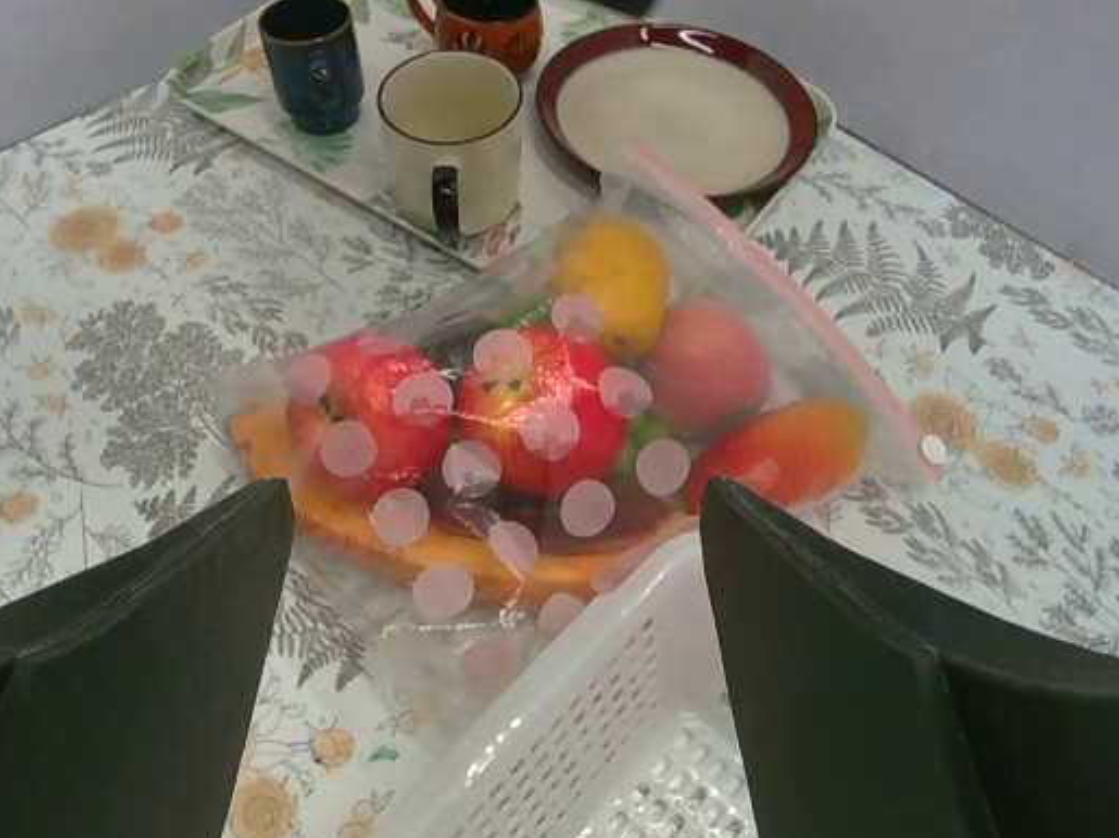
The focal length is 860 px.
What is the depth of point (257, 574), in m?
0.13
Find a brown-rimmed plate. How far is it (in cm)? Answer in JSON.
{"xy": [700, 96], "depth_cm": 64.2}
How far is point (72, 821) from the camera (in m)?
0.08
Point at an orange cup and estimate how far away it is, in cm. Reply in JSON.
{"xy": [483, 16], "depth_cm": 64.6}
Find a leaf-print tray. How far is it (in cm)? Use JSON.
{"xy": [222, 81], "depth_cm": 67.0}
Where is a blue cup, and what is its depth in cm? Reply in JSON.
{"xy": [305, 31], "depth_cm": 59.6}
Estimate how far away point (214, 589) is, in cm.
11.1
